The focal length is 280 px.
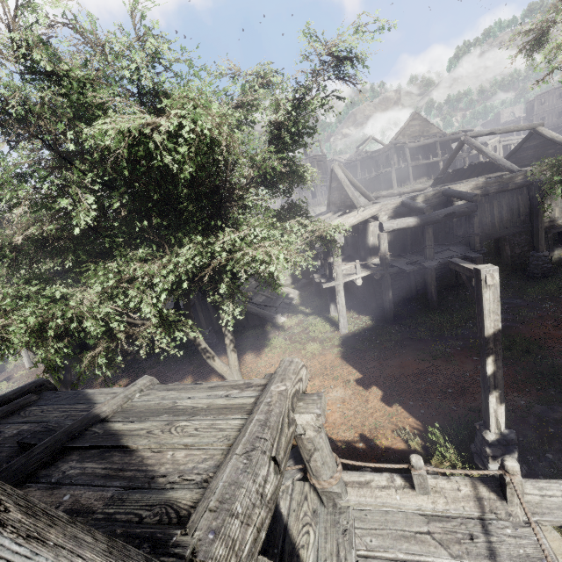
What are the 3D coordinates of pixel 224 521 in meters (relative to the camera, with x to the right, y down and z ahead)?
(-0.30, 1.28, 1.50)

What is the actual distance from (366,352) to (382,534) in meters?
8.77

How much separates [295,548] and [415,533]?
5.50ft

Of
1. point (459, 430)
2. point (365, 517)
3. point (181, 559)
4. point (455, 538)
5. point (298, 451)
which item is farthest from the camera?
point (459, 430)

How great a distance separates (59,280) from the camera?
12336mm

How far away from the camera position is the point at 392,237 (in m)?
15.9

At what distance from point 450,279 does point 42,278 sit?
18.8m

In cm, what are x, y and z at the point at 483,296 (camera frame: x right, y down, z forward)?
(374, 28, 519)

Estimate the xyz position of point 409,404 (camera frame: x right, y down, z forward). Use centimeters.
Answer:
(411, 394, 897)

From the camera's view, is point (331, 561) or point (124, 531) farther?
point (331, 561)

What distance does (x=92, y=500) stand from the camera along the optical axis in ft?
6.70

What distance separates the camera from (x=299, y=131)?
8.56m

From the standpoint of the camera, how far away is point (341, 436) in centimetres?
845

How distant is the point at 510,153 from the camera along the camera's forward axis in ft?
69.8

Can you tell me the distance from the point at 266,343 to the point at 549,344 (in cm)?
1201

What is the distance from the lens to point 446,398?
28.7ft

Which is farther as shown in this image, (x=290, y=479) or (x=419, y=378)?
(x=419, y=378)

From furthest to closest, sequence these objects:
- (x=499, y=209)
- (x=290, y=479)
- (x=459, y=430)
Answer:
(x=499, y=209) → (x=459, y=430) → (x=290, y=479)

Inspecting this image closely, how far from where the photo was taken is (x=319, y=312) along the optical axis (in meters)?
18.1

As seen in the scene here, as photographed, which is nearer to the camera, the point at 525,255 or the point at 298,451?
the point at 298,451

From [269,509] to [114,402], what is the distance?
2631mm

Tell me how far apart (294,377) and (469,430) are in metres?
6.43

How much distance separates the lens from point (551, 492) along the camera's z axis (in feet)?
12.7
